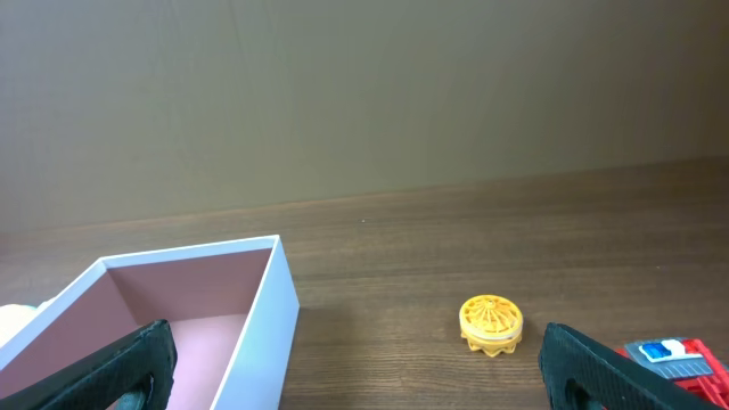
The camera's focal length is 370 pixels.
Seen by the camera, which item is not farther left, the yellow round toy or the red toy car?
(A) the red toy car (B) the yellow round toy
Answer: A
Would a camera move just long enough to touch the red toy car be too short to touch the yellow round toy?
(A) yes (B) no
Answer: A
Would turning the camera right reduce the error in centring the yellow round toy?
(A) yes (B) no
Answer: A
If the camera fired its flash, would the yellow round toy catch less of that light than the red toy car?
(A) no (B) yes
Answer: B
